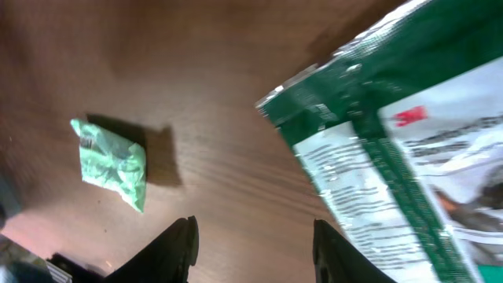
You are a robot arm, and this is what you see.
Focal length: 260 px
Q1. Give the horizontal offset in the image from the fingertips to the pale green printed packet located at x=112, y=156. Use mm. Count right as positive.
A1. -152

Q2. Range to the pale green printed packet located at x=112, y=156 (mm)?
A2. 281

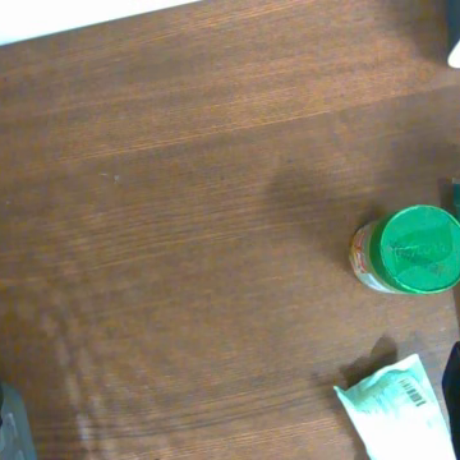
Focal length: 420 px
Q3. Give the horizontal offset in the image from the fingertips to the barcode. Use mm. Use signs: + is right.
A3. 169

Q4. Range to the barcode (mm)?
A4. 338

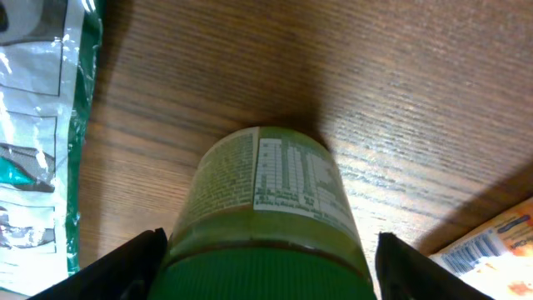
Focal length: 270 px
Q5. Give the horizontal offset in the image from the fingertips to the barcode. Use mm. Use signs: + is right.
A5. 102

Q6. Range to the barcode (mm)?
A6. 139

